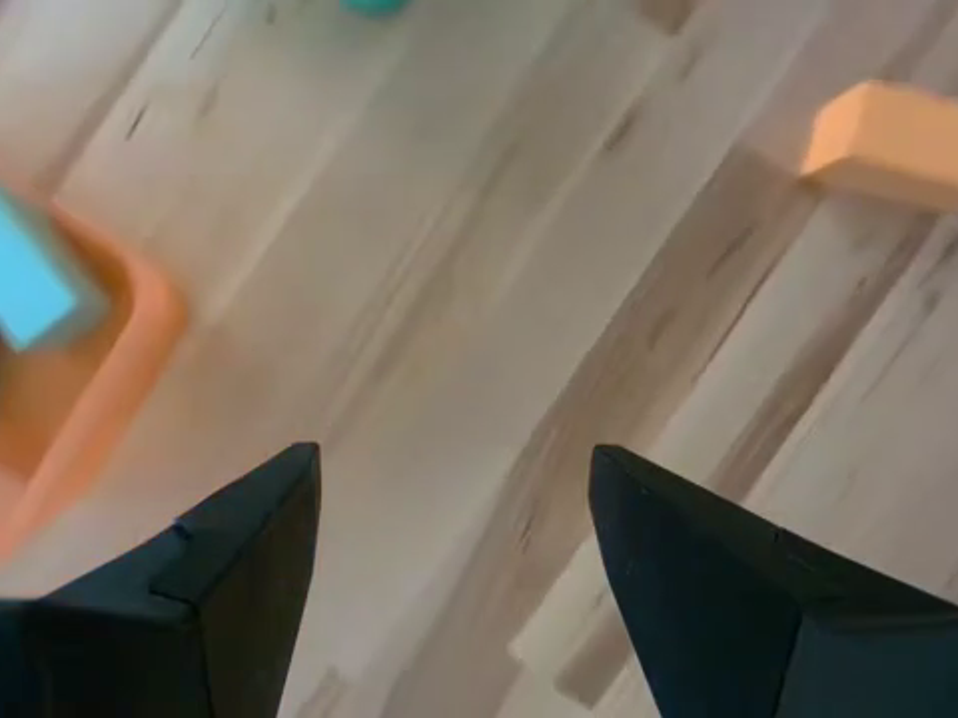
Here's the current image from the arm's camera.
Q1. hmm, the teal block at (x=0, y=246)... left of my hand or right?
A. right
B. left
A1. B

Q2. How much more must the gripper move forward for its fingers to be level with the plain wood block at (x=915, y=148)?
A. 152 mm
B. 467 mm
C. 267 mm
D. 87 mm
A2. A

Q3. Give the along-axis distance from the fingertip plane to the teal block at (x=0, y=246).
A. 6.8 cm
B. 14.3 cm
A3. B

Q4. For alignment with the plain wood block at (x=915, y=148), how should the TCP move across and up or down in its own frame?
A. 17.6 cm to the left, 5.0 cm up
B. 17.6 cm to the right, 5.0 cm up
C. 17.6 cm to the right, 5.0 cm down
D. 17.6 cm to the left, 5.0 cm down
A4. B

